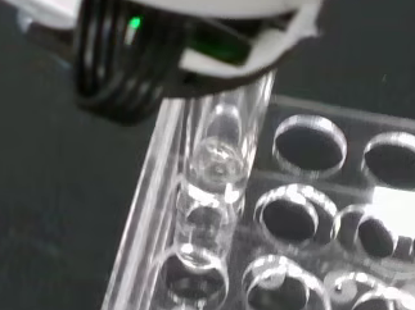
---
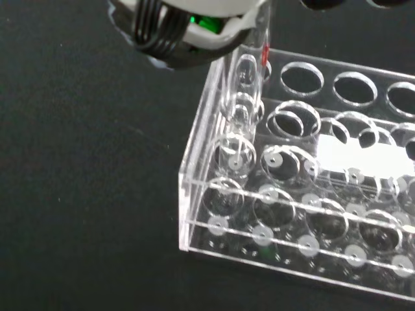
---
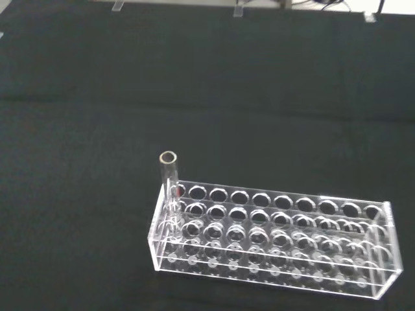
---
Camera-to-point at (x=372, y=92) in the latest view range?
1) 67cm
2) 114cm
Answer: 1
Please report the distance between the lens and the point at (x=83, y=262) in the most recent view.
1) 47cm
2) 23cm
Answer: 1
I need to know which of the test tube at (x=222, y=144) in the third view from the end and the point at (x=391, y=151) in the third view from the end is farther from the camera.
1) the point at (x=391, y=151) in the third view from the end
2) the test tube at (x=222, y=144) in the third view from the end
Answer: 1
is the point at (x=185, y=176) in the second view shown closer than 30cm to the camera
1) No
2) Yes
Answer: 2
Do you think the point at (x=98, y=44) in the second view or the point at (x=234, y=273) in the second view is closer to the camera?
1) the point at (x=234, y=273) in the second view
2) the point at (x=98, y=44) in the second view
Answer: 1
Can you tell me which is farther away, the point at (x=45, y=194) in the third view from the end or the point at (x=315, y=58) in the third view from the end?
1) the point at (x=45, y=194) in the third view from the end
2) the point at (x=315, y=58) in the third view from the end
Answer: 2
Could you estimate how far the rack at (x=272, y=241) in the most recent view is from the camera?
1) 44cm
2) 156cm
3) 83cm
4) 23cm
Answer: 1
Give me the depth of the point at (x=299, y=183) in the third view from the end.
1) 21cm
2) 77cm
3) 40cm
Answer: 1
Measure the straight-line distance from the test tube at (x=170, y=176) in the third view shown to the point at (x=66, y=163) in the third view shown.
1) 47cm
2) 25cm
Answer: 2
